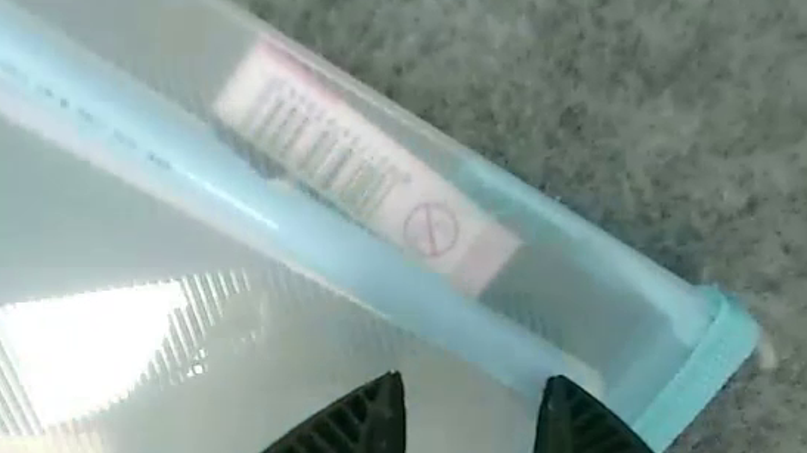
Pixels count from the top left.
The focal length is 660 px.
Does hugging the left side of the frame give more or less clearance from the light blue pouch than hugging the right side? less
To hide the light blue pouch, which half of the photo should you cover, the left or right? left
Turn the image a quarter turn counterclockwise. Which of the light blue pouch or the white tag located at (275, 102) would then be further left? the white tag
